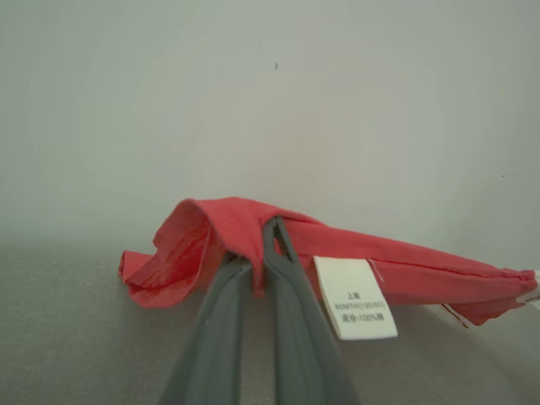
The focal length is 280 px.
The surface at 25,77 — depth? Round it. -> Somewhere near 11 inches.
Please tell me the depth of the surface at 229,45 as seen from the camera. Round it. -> Close to 13 inches.
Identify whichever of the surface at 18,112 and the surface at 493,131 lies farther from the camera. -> The surface at 493,131 is more distant.
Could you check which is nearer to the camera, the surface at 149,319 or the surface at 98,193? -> The surface at 149,319 is in front.
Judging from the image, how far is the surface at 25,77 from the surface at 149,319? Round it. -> That's roughly 12 inches.
